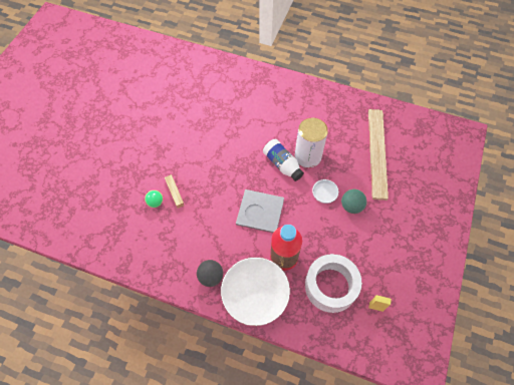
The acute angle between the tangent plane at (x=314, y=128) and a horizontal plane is 0°.
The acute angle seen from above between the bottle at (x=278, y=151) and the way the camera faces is 38°.
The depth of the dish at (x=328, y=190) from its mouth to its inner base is 0.4 in.
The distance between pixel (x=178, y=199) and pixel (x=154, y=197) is 2.2 in.
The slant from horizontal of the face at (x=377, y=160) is 0°.
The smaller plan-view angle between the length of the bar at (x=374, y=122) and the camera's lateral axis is 86°.
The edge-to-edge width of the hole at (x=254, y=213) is 1.8 in.
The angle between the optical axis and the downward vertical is 27°.
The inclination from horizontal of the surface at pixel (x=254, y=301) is 0°.
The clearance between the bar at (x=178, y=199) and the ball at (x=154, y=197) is 0.8 in.
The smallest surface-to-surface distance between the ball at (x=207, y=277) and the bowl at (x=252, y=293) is 0.4 in.
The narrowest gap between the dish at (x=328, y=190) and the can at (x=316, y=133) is 1.7 in.
